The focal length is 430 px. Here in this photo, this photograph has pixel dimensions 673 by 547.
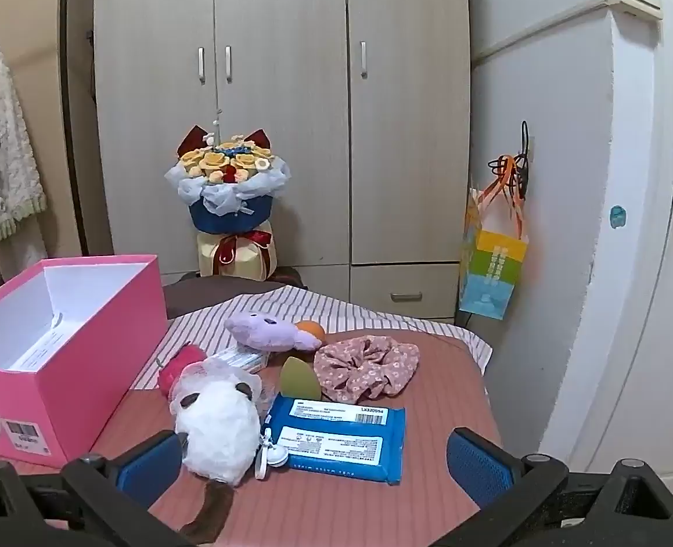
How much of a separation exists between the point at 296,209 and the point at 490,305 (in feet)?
1.977

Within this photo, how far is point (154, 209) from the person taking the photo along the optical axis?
46.13 inches

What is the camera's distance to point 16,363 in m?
0.466

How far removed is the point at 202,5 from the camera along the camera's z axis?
0.989m

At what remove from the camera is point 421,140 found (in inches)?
46.92

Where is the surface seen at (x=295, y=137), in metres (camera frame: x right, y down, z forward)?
(-0.107, -0.379, 1.155)

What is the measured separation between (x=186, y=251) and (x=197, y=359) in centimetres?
86.8

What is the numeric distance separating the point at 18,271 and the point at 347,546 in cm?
141.6

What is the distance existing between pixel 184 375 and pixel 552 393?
2.242 ft

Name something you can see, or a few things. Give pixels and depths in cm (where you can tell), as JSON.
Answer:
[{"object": "white plush", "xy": [213, 426], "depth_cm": 31.1}, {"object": "flower bouquet", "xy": [228, 194], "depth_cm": 90.4}, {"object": "purple plush", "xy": [263, 330], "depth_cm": 47.0}, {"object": "red strawberry plush", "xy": [179, 371]}, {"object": "open pink box", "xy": [33, 385], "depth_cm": 27.6}, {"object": "green sponge", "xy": [298, 380], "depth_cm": 42.4}]

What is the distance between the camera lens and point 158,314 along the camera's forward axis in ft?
1.779

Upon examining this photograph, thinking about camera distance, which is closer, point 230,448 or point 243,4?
point 230,448

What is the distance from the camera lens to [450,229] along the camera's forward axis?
1296 mm

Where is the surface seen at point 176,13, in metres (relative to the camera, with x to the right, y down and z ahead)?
(-0.420, -0.741, 0.985)

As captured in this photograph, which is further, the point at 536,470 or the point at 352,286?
the point at 352,286

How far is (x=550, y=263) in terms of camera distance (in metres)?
0.779

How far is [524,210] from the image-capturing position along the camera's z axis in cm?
89.9

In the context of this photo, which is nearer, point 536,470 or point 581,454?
point 536,470
